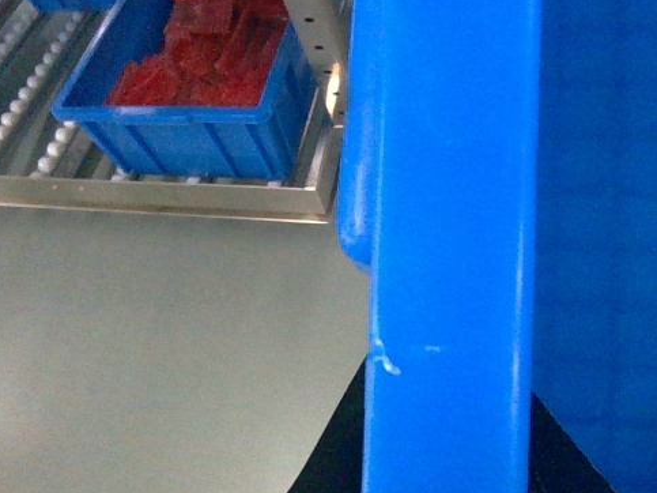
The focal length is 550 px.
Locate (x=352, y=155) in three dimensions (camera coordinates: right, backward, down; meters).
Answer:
(0.003, -0.069, -0.011)

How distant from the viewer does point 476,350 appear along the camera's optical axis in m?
0.059

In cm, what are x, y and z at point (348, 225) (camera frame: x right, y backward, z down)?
(0.3, -7.3, -0.3)

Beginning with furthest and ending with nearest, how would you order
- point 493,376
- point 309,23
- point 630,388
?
point 309,23 → point 630,388 → point 493,376

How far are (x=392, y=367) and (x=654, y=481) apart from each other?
173 mm

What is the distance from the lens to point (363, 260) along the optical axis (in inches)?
2.97

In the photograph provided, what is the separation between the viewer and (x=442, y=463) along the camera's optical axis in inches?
2.32

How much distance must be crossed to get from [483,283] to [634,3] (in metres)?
0.205

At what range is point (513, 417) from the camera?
5.9 cm

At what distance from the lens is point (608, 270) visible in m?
0.197

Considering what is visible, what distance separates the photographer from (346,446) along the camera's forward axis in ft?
0.246

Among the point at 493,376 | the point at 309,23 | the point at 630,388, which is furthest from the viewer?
the point at 309,23

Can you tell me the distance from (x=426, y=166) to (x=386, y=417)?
0.028 meters

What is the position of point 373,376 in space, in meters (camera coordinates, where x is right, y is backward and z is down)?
(0.005, -0.062, 0.015)

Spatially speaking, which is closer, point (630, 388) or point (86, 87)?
point (630, 388)

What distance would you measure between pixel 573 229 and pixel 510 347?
0.162 m

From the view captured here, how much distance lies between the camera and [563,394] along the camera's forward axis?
19.3cm

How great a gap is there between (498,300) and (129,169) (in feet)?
3.467

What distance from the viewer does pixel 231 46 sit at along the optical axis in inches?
40.88

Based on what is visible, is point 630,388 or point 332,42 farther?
point 332,42

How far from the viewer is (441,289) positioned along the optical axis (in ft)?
0.199

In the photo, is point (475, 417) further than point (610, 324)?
No
